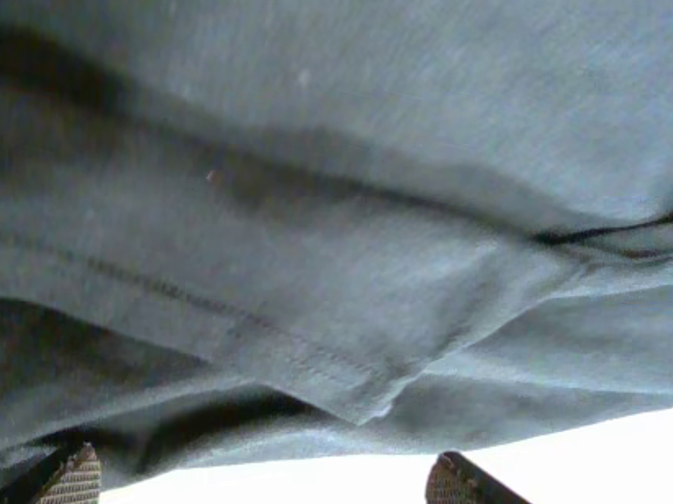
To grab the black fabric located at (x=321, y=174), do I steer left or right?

right

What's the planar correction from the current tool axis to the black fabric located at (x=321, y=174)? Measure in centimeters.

right: 1.6 centimeters, then up: 3.4 centimeters

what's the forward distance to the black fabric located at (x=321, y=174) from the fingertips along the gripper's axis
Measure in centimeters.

about 7.7 centimeters

